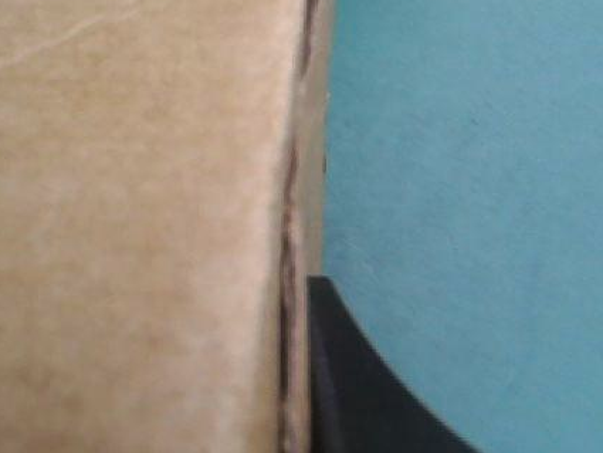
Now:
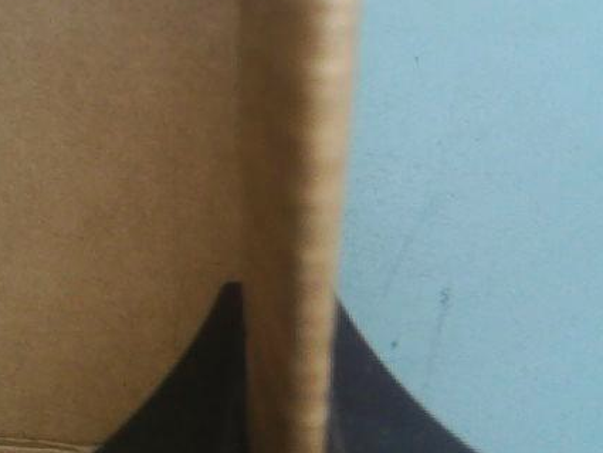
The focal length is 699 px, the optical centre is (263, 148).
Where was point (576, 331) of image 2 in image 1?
out of view
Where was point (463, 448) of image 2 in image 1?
on the gripper
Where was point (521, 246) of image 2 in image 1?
out of view
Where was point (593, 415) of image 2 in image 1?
out of view
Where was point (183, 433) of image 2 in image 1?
on the gripper
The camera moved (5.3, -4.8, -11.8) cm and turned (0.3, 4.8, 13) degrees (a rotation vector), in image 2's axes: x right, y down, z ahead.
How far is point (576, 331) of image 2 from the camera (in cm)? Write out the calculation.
In image 1: out of view, so can't triangulate
Estimated depth ≈ 38.2 cm
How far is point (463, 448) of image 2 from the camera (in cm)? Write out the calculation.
In image 1: it moves with the camera, so can't triangulate
Estimated depth ≈ 7.2 cm
